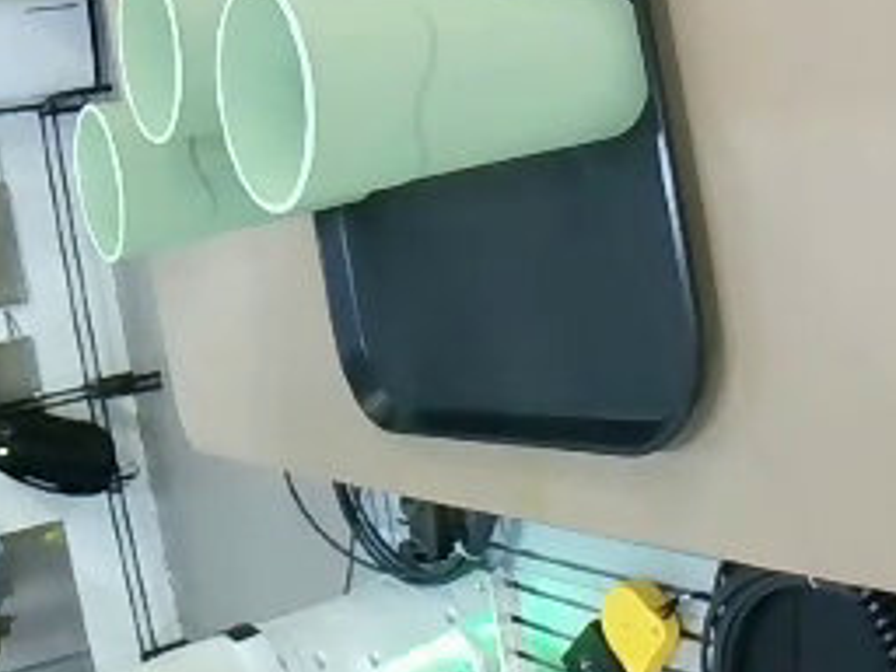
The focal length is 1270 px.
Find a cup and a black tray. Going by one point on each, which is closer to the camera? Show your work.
Cup: pixel (362, 89), depth ≈ 42.7 cm
Black tray: pixel (512, 302), depth ≈ 62.5 cm
Depths: 42.7 < 62.5
Answer: cup
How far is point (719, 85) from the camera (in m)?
0.47
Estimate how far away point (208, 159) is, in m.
0.65
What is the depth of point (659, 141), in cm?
49.8
